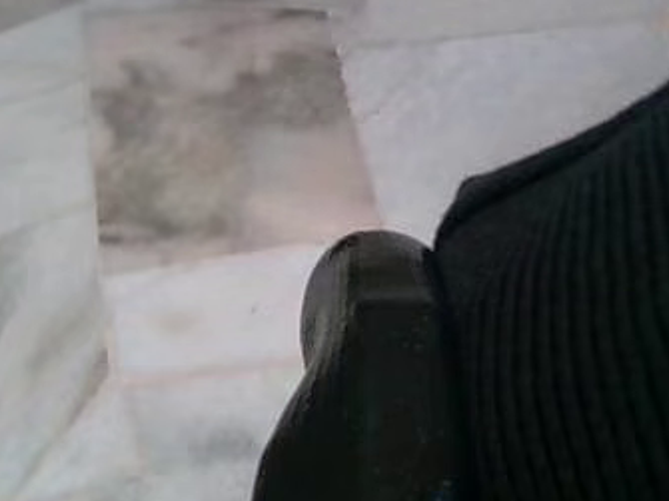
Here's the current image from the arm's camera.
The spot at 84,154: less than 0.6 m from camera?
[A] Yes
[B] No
[B] No
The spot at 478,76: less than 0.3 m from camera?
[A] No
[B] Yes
[A] No
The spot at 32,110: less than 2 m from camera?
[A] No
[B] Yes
[B] Yes
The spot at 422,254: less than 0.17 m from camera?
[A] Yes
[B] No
[A] Yes
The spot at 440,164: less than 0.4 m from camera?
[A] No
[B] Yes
[A] No
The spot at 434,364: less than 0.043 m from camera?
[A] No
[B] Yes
[A] No
